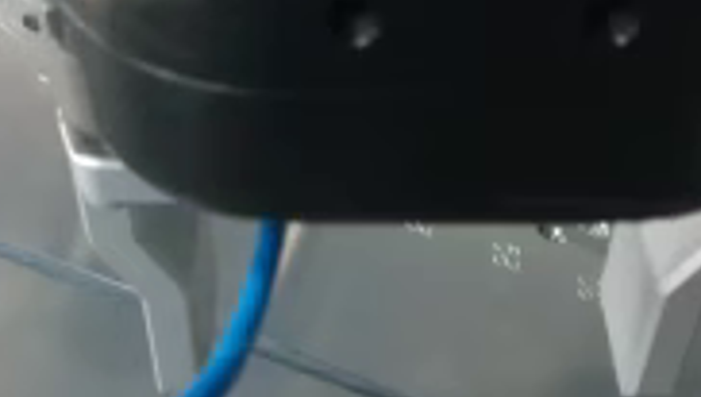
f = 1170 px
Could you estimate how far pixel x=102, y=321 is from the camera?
Around 191 millimetres
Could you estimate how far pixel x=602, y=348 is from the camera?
Around 235 millimetres
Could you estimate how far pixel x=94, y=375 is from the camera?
Around 181 millimetres
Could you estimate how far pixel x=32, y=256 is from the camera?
Around 197 millimetres
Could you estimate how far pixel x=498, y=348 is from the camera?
Around 223 millimetres
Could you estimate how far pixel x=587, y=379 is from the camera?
Around 226 millimetres
